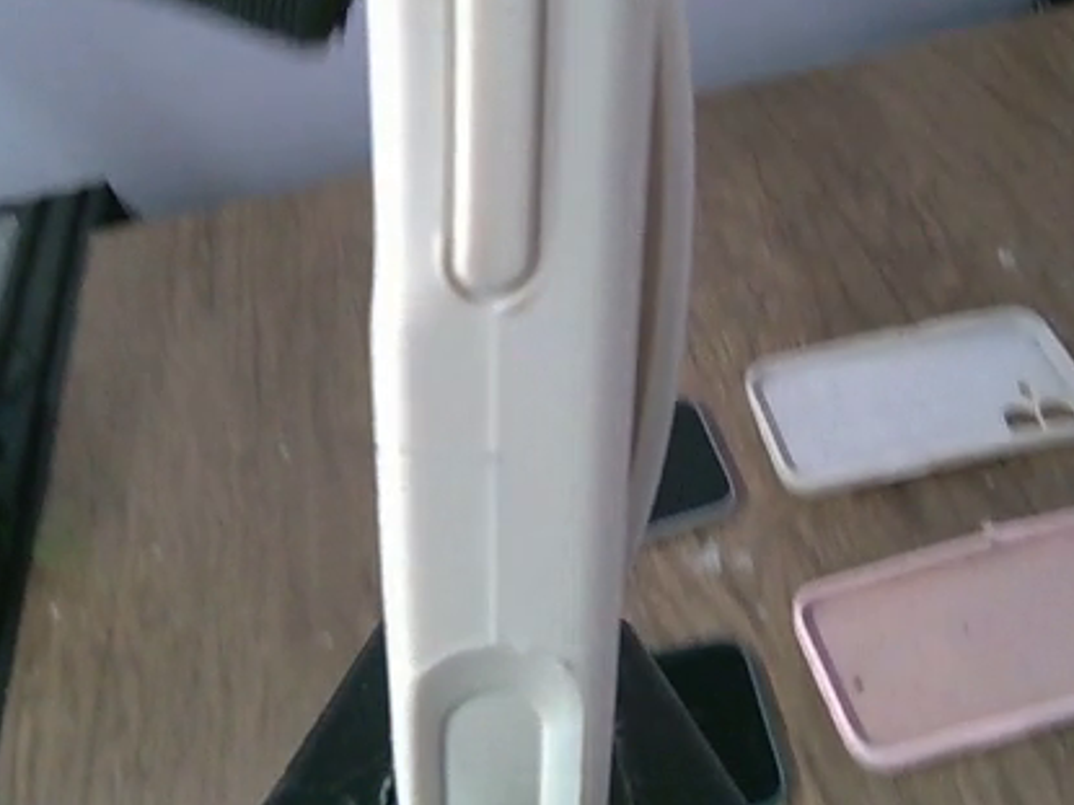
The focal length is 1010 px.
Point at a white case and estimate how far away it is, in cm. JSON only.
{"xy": [907, 402], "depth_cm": 49.1}
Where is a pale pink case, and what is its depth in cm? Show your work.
Pixel: (1010, 630)
Endpoints: (982, 530), (1037, 727)
Size in pixels = √((1037 − 982)² + (727 − 530)²) = 205 px
Physical size ≈ 8.3 cm
Distance from the camera = focal length × physical size ÷ size in pixels = 1010 × 8.3 ÷ 205 = 40.9 cm
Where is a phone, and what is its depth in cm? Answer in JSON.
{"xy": [715, 679], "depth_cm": 40.8}
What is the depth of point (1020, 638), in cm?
40.2
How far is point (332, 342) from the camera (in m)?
0.588
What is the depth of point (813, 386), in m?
0.508
